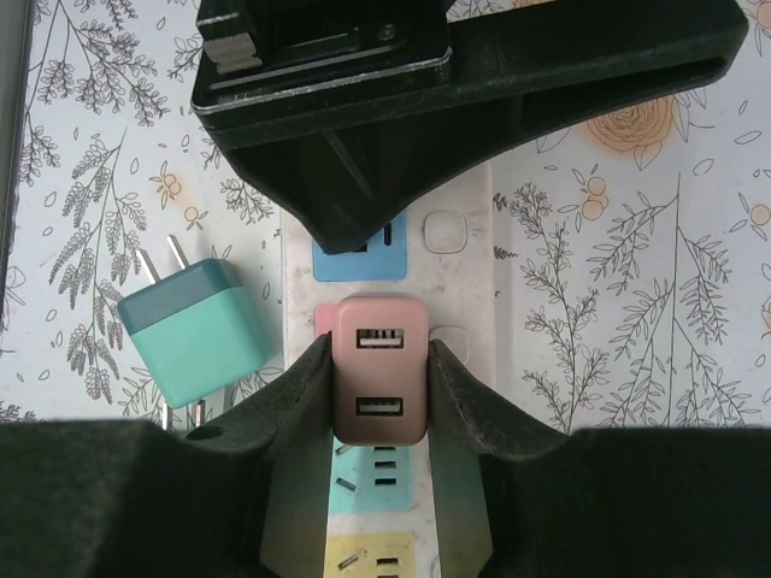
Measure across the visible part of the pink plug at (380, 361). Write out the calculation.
Actual size ≈ 3.9 cm
Edges: (380, 298), (380, 444)
Size in the image = 444 − 298 = 146 px
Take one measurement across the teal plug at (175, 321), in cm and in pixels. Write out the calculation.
Actual size ≈ 4.4 cm
Edges: (132, 343), (243, 287)
Size in the image = √((243 − 132)² + (343 − 287)²) = 124 px
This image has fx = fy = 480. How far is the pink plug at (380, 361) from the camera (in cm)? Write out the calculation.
Depth = focal length × actual size ÷ size in the image = 480 × 3.9 ÷ 146 = 12.8 cm
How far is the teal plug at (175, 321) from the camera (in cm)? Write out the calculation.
Depth = focal length × actual size ÷ size in the image = 480 × 4.4 ÷ 124 = 17.0 cm
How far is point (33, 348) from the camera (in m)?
0.195
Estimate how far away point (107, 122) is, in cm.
19.7
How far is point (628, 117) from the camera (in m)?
0.208
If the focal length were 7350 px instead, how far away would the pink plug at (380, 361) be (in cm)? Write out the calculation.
Depth = focal length × actual size ÷ size in the image = 7350 × 3.9 ÷ 146 = 196.3 cm
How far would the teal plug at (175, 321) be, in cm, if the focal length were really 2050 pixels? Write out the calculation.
Depth = focal length × actual size ÷ size in the image = 2050 × 4.4 ÷ 124 = 72.7 cm
